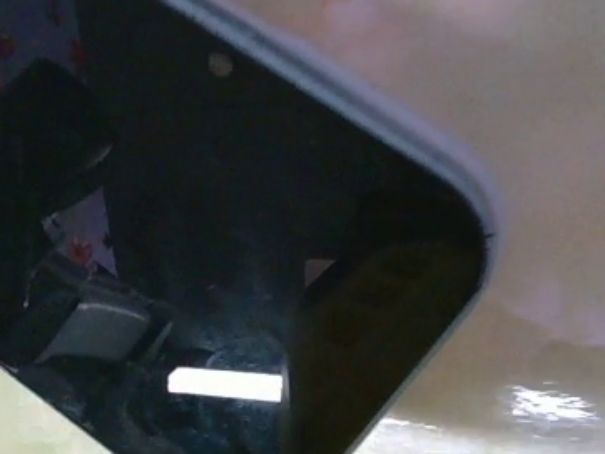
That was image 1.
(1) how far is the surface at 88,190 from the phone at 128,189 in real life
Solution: 0.7 centimetres
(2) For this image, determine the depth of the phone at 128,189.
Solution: 9.5 centimetres
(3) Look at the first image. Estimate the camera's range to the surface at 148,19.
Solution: 9.0 centimetres
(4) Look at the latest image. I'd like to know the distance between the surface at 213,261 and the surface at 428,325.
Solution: 3.3 centimetres
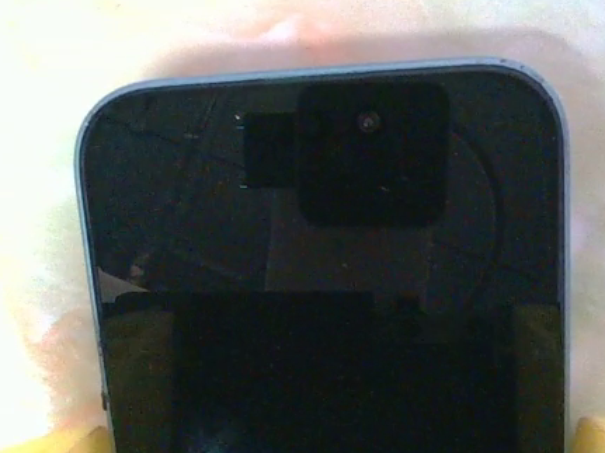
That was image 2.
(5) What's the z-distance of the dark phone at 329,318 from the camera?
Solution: 8.6 centimetres
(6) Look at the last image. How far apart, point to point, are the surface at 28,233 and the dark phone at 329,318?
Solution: 5.2 centimetres
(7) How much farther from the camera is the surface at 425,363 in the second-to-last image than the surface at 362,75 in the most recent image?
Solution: 2.2 centimetres
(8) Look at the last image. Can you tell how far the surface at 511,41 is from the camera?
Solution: 8.5 centimetres
